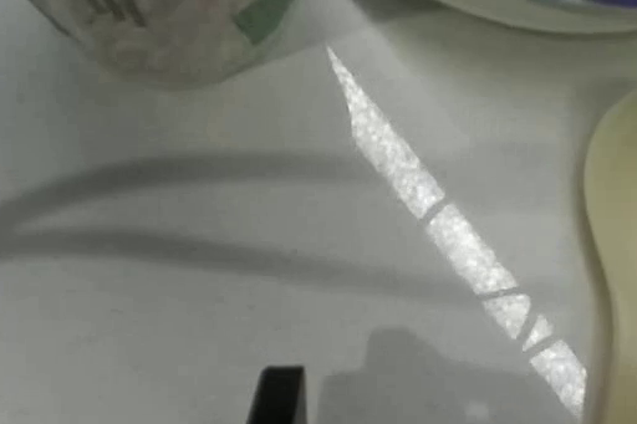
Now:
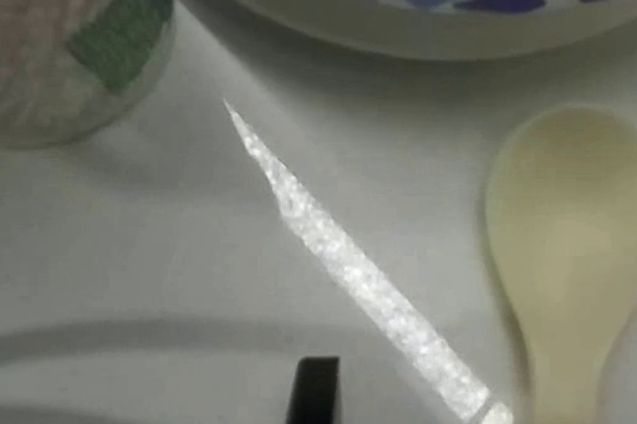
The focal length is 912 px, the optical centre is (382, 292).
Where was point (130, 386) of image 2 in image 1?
[265, 315]
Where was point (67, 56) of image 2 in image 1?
[231, 25]
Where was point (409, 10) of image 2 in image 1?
out of view
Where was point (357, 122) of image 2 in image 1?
[468, 80]
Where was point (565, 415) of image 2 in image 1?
out of view
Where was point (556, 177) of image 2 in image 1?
out of view
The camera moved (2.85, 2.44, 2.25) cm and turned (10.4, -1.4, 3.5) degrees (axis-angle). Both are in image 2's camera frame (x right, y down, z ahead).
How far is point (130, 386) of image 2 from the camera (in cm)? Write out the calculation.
In image 1: (265, 315)
Lens distortion: small
Corrected for the turn = (265, 315) rotated by (-10.4, 1.4, -3.5) degrees = (292, 490)
Shift in x = 292 - 130 = 162 px
Pixels from centre = 292 - 382 = -90 px
Depth = (focal length · move right - pixels from centre · move ahead) / shift = (912 · 2.85 - (-90) · 2.25) / 162 = (2599.2 - (-202.5)) / 162 = 2801.7 / 162 = 17.3 cm
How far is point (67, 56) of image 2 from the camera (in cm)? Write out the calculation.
In image 1: (231, 25)
Lens distortion: small
Corrected for the turn = (231, 25) rotated by (-10.4, 1.4, -3.5) degrees = (248, 207)
Shift in x = 248 - 67 = 181 px
Pixels from centre = 248 - 382 = -134 px
Depth = (focal length · move right - pixels from centre · move ahead) / shift = (912 · 2.85 - (-134) · 2.25) / 181 = (2599.2 - (-301.5)) / 181 = 2900.7 / 181 = 16.0 cm
